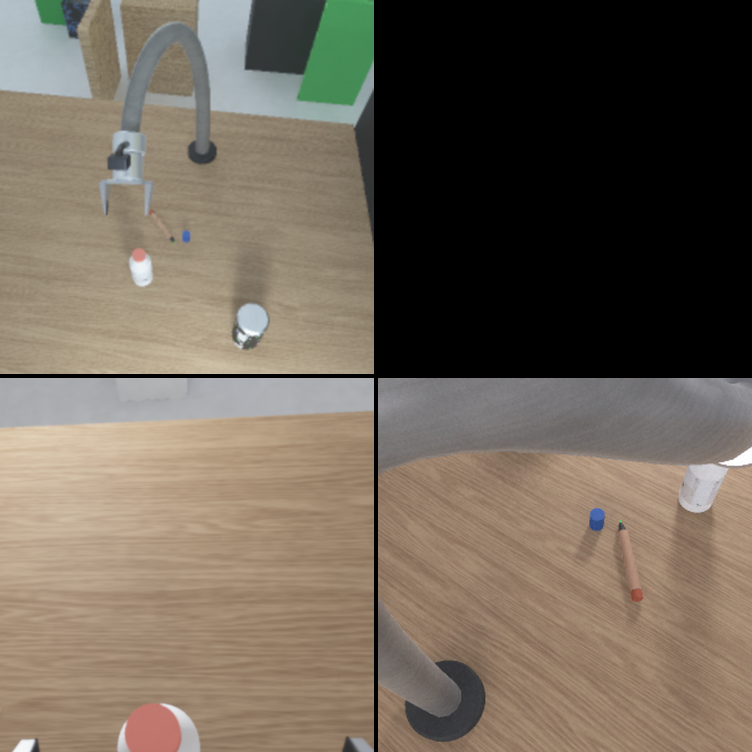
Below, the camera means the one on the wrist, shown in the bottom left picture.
Prompt: camera to pixel (29, 424) distance pls
a. 73.6 in b. 120.6 in
Response: a

Prompt: How far away does pixel (128, 721) sit from the point where this was shot?
a. 9.2 in b. 6.0 in
Response: a

Prompt: How far would I have to move to get from the bottle near (159, 750) to pixel (58, 571) in a straight line?
a. 10.0 in b. 6.7 in c. 14.9 in
Response: a

Prompt: Is pixel (73, 459) in excess of 46 in from the lens?
a. No b. Yes
Response: a

Prompt: Does the bottle near (159, 750) lie beyond 12 in of the camera?
a. Yes b. No
Response: b

Prompt: How much extra distance from the camera does pixel (117, 420) have compared with pixel (58, 571)?
a. 99.1 in b. 56.1 in c. 31.7 in d. 175.1 in
Response: b

Prompt: Tell me how far into the scene pixel (11, 703) sits, measured from the camera.
a. 22.7 in b. 8.9 in c. 14.2 in d. 5.6 in
Response: c

Prompt: What depth does the camera see pixel (301, 745) at?
a. 21.9 in b. 4.9 in c. 8.1 in d. 13.3 in
Response: d

